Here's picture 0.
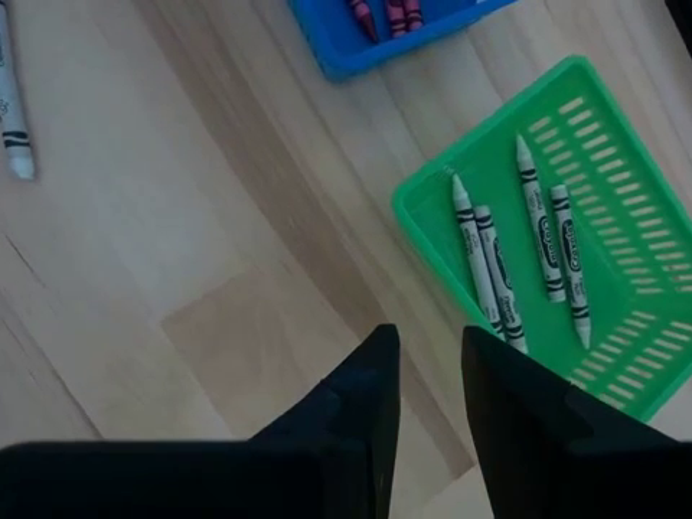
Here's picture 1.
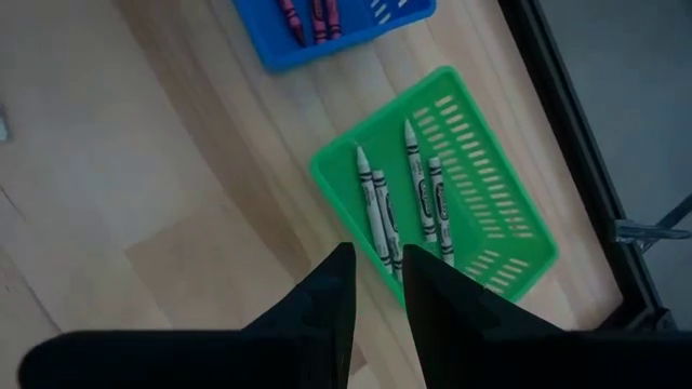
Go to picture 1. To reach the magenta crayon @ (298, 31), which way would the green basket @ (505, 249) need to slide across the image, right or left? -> left
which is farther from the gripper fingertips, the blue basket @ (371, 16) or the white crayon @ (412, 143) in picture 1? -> blue basket
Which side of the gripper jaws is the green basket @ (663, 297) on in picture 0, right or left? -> right
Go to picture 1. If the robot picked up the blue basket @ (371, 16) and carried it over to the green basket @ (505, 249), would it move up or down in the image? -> down
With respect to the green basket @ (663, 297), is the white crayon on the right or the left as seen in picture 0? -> left
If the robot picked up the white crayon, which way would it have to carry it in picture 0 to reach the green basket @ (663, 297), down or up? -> down
